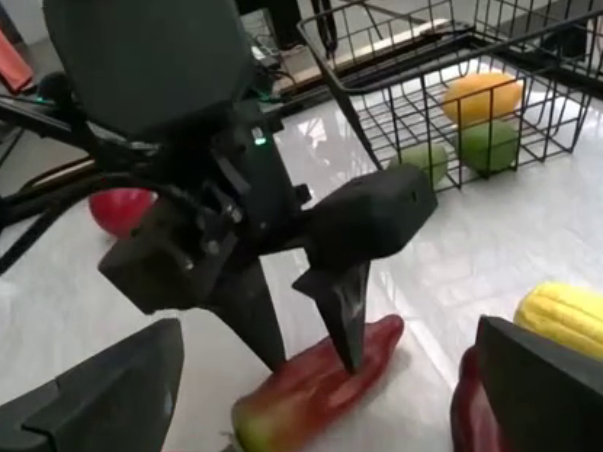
Question: Shift needed to aim at the red pepper near [375, 345], excluding any forward motion (millimetres)?
Answer: 45 mm right and 95 mm down, then it's aligned.

Question: How far forward is the red pepper near [375, 345], measured from the fingertips along where the gripper points (millimetres)?
Answer: It's 159 mm.

